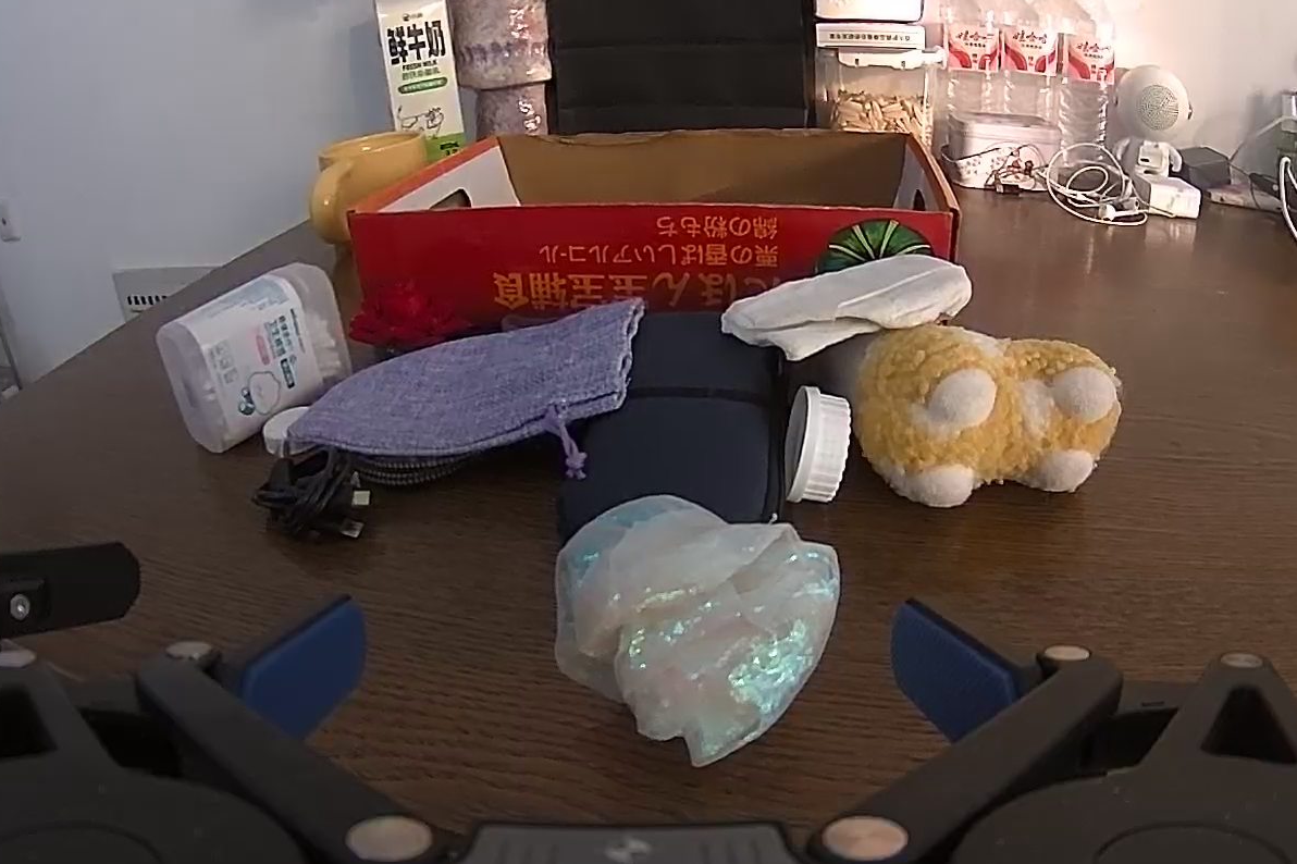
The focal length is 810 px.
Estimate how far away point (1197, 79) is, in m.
0.659
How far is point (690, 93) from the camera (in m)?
0.743
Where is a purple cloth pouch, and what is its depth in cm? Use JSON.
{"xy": [444, 404], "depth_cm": 33.2}
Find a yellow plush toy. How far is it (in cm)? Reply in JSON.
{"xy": [952, 408], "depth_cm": 24.7}
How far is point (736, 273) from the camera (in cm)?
39.4
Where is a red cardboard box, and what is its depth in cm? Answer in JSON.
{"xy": [662, 217], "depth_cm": 38.6}
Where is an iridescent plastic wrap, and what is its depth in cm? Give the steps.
Position in the image: (698, 620)
Edges: (630, 707), (737, 525)
Apparent span = √((737 − 630)² + (707 − 525)²) = 211 px
Real span ≈ 4.8 cm
Distance from the camera = focal length × real span ÷ apparent span = 810 × 4.8 ÷ 211 = 18.4 cm
